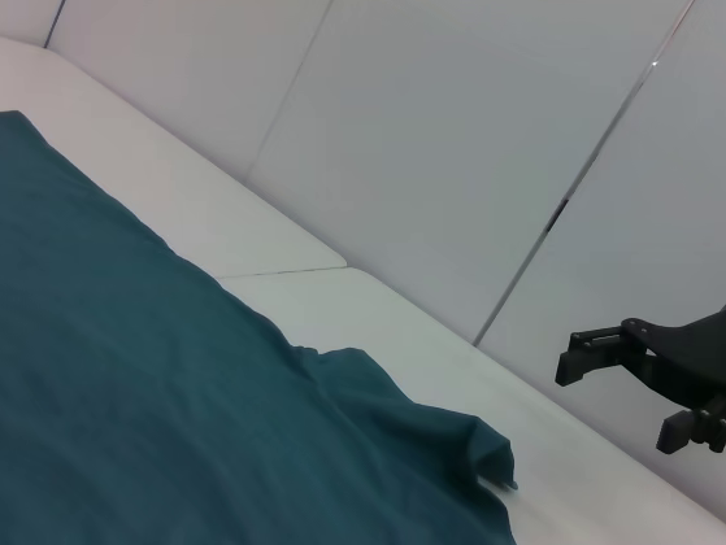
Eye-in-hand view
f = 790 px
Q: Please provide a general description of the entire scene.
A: A dark teal piece of fabric lies spread over a white work surface, with a raised fold along one edge. Behind the surface are plain, pale panels separated by narrow seams. Part of a black gripper is visible at the right edge of the photo.
Q: Would you say the point at (617, 52) sits under 1.6 metres away from the camera?
A: Yes
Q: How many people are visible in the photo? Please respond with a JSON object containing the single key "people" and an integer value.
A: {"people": 0}
Q: If I'm looking through this camera, how far away is the point at (517, 339)?
A: 0.911 metres
Q: The point at (338, 480) vs the white tabletop located at (357, 304): is the first one farther from the camera?
A: No
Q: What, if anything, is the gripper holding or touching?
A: The gripper does not appear to be holding or touching anything.
Q: between the point at (401, 134) and the point at (220, 453) which is further from camera
A: The point at (401, 134)
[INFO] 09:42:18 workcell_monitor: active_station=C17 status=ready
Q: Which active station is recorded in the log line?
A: Station C17
